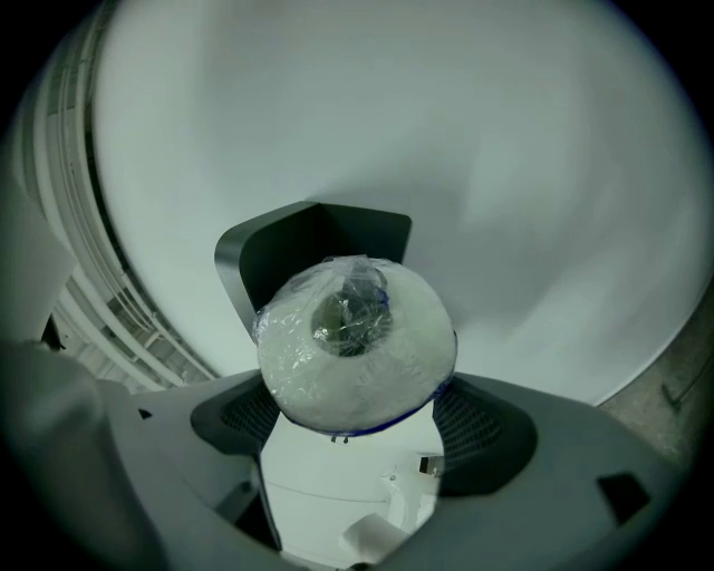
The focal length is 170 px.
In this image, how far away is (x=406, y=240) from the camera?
0.133 m

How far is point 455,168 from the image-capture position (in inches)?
3.66

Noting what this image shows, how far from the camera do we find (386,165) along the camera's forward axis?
10.5 cm

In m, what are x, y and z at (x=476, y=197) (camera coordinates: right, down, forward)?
(0.088, -0.066, 0.099)

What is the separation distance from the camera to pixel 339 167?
11.4 centimetres

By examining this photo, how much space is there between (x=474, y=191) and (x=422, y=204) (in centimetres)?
4.0

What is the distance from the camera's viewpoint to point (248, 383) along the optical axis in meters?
0.058

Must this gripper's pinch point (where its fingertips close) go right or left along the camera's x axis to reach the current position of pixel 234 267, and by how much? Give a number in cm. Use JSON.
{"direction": "left", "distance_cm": 4.8}

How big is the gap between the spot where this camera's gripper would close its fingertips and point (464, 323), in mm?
142

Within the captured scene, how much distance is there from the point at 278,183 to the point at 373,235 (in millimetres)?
101

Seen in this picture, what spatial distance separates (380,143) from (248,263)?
0.116 m

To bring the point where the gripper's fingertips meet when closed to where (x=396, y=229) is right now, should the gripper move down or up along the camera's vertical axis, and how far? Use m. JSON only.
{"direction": "up", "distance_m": 0.100}

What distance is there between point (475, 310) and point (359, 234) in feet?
0.460

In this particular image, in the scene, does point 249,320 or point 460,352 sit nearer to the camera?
point 249,320

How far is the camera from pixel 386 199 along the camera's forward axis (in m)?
0.120

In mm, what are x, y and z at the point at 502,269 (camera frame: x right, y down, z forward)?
(129, -16, 121)

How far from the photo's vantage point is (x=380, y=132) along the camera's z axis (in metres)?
0.092

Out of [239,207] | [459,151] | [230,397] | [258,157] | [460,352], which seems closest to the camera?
[230,397]

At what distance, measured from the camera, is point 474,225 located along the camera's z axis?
0.111 m

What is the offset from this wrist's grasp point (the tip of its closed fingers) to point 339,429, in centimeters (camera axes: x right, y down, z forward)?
(0.1, 0.1, -5.4)

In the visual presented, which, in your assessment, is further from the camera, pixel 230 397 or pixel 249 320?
pixel 249 320

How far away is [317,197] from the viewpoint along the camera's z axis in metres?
0.133

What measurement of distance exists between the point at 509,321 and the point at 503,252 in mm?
88

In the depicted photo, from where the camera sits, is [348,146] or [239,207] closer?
[348,146]

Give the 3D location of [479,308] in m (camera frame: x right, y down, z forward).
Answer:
(0.126, 0.021, 0.151)

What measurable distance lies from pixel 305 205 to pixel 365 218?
0.049m

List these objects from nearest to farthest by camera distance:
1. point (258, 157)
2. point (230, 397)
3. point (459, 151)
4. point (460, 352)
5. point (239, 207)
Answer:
1. point (230, 397)
2. point (459, 151)
3. point (258, 157)
4. point (239, 207)
5. point (460, 352)
